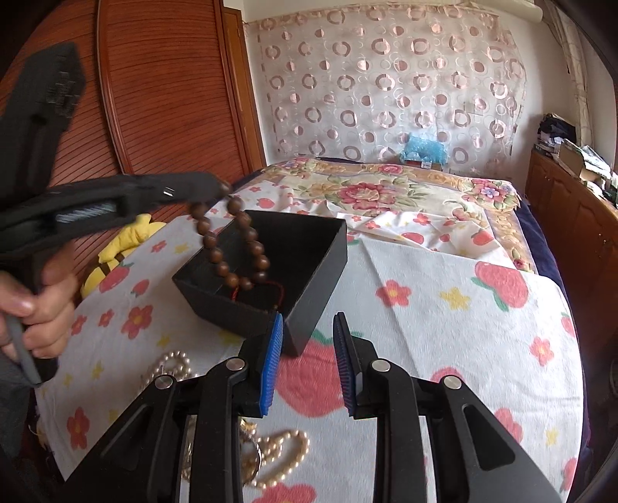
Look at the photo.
What depth would a depth sensor at the camera report for point [287, 422]? Reply in plain English.

Relative to the camera, point [287, 422] sits at a depth of 5.6 in.

From point [474, 195], how far is point [316, 348]? Reply in plain English.

Measured point to point, point [474, 195] and point [316, 348] are 45.1 in apart.

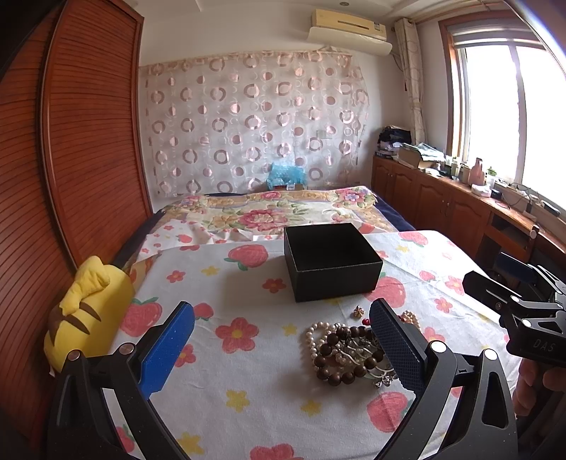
What depth would a depth sensor at the camera report for point [376, 180]? Reply in plain English.

Relative to the camera, point [376, 180] sits at a depth of 85.4 in.

From point [211, 334], how far is point [376, 180]? Reply in plain English.

Measured point to point, point [211, 334] and point [376, 180] are 92.6 in apart.

